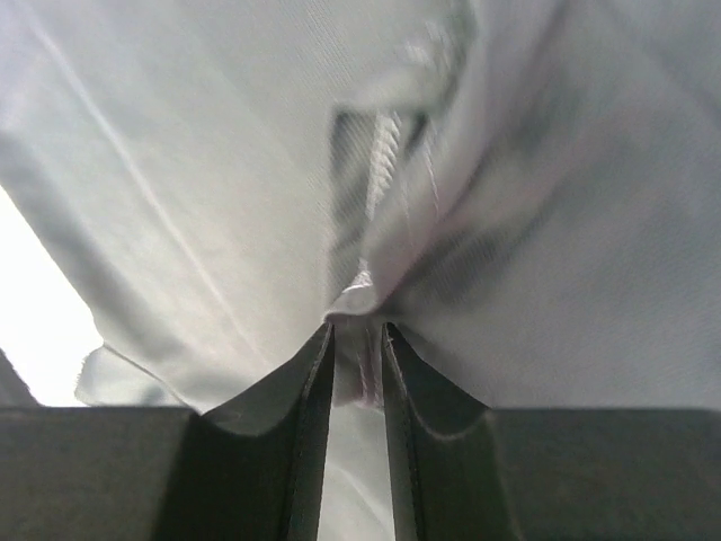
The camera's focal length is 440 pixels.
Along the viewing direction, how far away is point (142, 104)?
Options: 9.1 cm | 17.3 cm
17.3 cm

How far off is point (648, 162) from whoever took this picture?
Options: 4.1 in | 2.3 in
4.1 in

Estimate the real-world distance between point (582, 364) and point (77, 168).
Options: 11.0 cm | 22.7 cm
22.7 cm

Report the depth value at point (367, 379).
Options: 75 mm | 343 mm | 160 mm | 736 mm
160 mm

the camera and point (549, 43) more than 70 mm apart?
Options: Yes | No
Yes

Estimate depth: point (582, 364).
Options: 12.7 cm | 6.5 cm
12.7 cm

